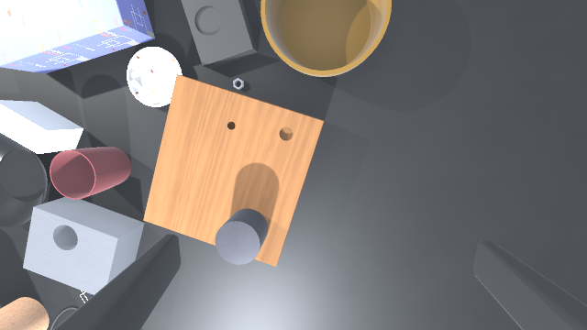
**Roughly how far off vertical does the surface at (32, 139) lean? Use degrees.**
90 deg

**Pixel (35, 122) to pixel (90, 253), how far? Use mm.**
183 mm

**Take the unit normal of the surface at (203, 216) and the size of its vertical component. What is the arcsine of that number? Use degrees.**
90 deg

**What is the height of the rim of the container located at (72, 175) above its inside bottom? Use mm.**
69 mm

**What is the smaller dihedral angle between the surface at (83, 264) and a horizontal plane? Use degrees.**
0 deg

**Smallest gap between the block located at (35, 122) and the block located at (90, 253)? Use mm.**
73 mm

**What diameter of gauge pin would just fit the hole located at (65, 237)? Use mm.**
36 mm

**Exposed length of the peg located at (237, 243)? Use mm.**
48 mm

